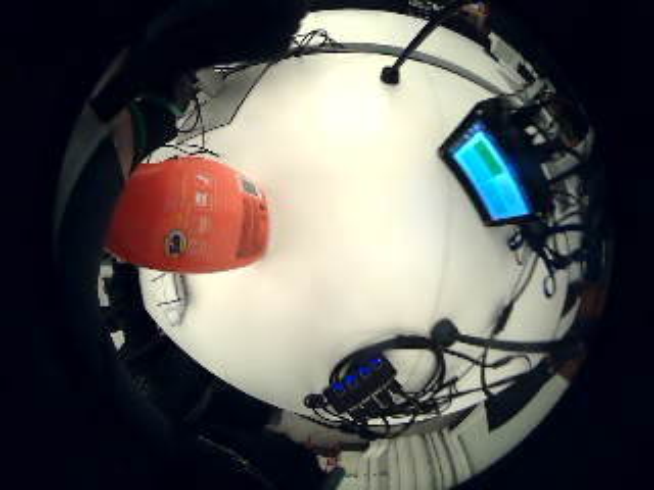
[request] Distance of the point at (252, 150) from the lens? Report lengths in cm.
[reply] That's 23.8 centimetres.
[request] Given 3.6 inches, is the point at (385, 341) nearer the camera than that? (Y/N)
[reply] N
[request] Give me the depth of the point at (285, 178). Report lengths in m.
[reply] It's roughly 0.220 metres from the lens.
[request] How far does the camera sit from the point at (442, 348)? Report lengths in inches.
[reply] I'd say 6.0 inches.
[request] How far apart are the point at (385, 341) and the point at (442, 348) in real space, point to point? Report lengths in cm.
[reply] Just about 8.6 centimetres.
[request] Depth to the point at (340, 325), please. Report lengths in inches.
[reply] Close to 7.3 inches.
